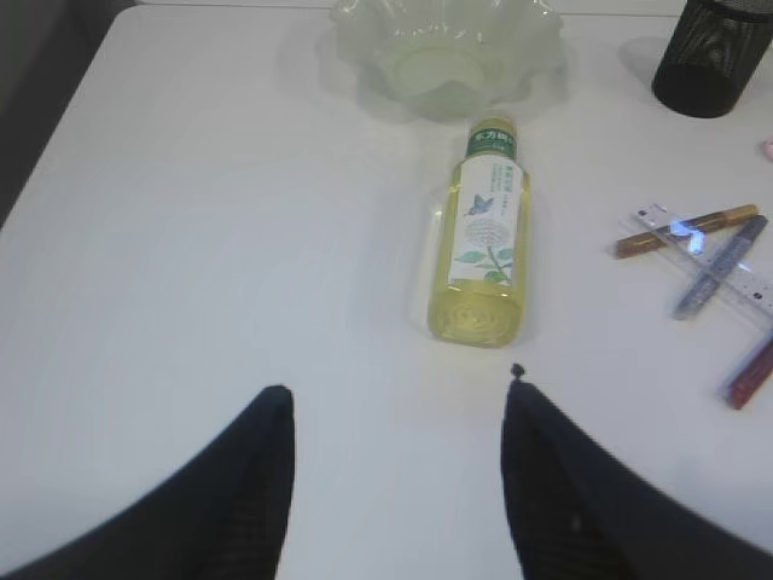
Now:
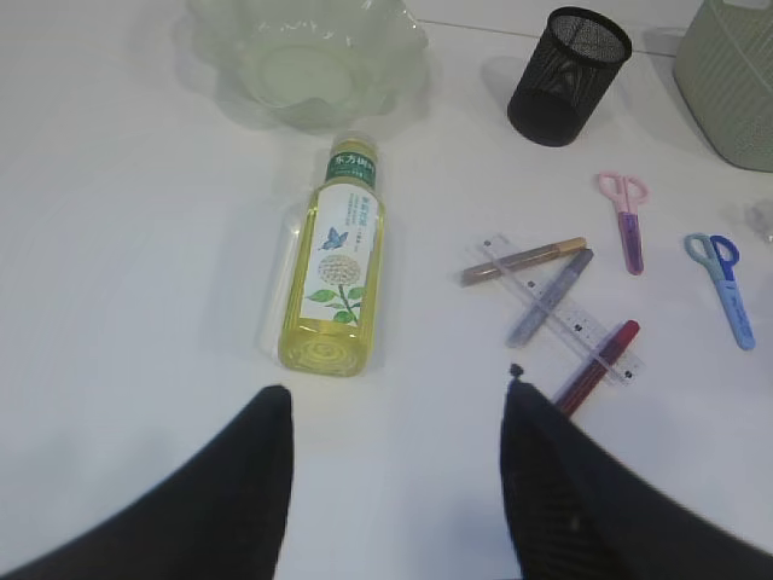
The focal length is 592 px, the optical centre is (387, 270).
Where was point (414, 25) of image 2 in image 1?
[546, 11]
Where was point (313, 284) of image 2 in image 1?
[461, 247]
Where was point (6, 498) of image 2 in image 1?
[187, 448]
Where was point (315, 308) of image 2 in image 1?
[465, 269]
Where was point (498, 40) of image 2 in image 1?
[635, 23]
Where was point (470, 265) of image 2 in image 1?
[625, 236]
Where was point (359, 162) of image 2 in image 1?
[499, 137]
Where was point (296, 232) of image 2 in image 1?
[438, 213]
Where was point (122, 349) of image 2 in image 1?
[284, 320]
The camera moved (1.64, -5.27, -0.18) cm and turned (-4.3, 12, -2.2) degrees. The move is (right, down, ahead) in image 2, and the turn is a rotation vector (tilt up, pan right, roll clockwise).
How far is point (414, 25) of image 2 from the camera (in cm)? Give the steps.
Same point in image 1: (546, 11)
Lens distortion: small
Corrected for the turn = (546, 11) rotated by (4.3, -12, 2.2) degrees = (432, -29)
Shift in y = -29 - 25 = -54 px
Pixels from centre = -29 - 270 = -299 px
Depth = (focal length × move down - pixels from centre × move ahead) / shift = (592 × (-5.27) - (-299) × (-0.18)) / (-54) = (-3119.84 - 53.82) / (-54) = -3173.66 / (-54) = 58.8 cm
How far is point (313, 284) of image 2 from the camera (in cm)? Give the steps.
Same point in image 1: (461, 247)
Lens distortion: small
Corrected for the turn = (461, 247) rotated by (4.3, -12, 2.2) degrees = (338, 203)
Shift in y = 203 - 284 = -81 px
Pixels from centre = 203 - 270 = -67 px
Depth = (focal length × move down - pixels from centre × move ahead) / shift = (592 × (-5.27) - (-67) × (-0.18)) / (-81) = (-3119.84 - 12.06) / (-81) = -3131.9 / (-81) = 38.7 cm
